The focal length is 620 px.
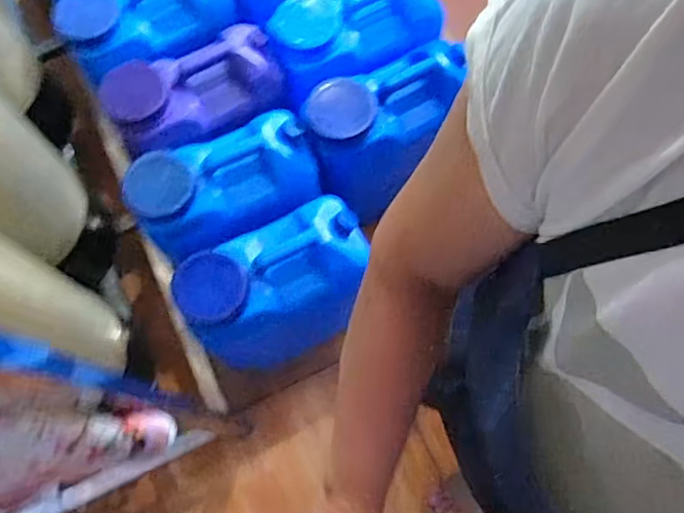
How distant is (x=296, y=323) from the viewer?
1.172 m

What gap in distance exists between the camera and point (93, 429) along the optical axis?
598 millimetres

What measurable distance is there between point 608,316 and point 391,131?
3.036 ft

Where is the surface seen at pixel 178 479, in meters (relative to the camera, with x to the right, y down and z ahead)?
(-0.340, 0.465, 1.305)

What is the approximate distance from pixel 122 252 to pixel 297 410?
0.510 meters

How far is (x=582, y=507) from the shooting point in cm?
27.8

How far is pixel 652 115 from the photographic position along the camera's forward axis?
204mm

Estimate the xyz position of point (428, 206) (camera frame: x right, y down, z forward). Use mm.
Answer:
(53, -30, 379)

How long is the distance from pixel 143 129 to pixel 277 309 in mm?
420

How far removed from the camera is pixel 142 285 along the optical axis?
137.4cm

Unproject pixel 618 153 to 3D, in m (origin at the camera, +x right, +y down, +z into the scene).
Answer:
(0.097, -0.036, 0.216)

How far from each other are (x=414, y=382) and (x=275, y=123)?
0.758 m

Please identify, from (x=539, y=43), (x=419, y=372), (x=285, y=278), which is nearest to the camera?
(x=539, y=43)

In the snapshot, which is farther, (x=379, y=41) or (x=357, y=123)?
(x=379, y=41)

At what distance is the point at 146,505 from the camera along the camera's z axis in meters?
1.285

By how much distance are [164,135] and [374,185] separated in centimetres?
40.4

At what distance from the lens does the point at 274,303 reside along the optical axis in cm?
107.7

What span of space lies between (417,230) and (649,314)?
186 mm

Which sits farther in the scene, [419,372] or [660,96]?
[419,372]

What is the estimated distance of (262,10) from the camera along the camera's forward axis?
4.157 ft

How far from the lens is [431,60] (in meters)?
1.140

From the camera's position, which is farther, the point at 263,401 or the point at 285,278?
the point at 263,401

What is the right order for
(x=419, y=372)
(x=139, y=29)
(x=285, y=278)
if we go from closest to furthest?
(x=419, y=372)
(x=285, y=278)
(x=139, y=29)
